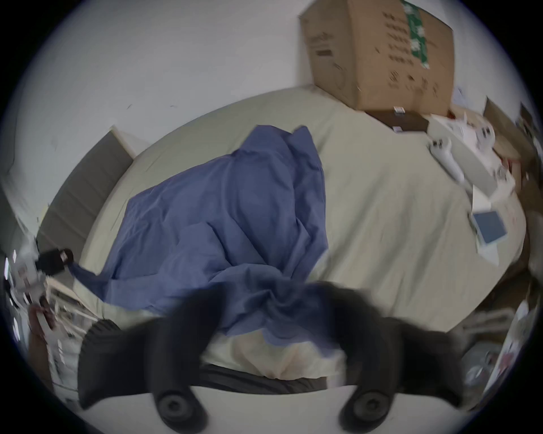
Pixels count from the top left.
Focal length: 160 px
Input: How far from the camera would you say pixel [269, 155] is? Measure in inches. Format: JSON
Output: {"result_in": 10.9}
Input: Distance of pixel [330, 145] from camera < 5.9 inches? Format: JSON
Output: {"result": false}
Input: In terms of distance to the camera, which is greater: pixel [319, 157] or pixel [385, 174]? Format: JSON
Output: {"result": "pixel [319, 157]"}
Input: the depth at pixel [133, 221]? Measure in inches. Format: JSON
Output: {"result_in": 13.6}
Input: What depth does the camera see pixel [167, 201] at? Measure in inches. Format: JSON
Output: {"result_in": 13.5}
Input: Is pixel [312, 176] nearer than 20 inches to the camera or not? Format: JSON
Output: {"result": true}
